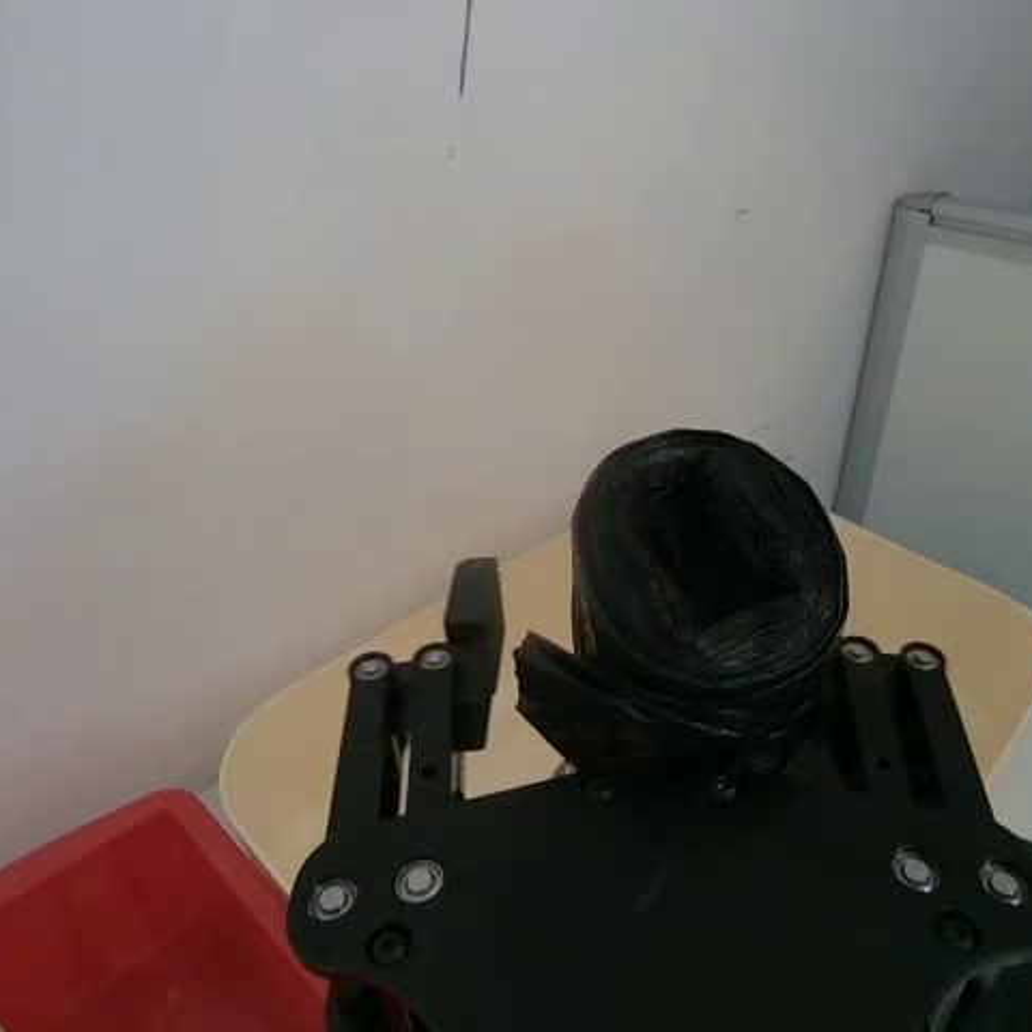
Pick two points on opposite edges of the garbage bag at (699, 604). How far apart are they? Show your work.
Actual size ≈ 5.6 cm
Opposite edges: (632, 773), (761, 450)
Size in pixels = √((761 − 632)² + (773 − 450)²) = 348 px
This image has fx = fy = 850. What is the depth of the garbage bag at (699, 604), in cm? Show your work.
Distance = focal length × actual size / size in pixels = 850 × 5.6 / 348 = 13.7 cm
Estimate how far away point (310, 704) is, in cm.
41.6
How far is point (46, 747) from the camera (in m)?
0.382
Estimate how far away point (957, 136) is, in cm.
82.1
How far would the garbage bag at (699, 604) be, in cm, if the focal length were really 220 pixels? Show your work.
Distance = focal length × actual size / size in pixels = 220 × 5.6 / 348 = 3.5 cm
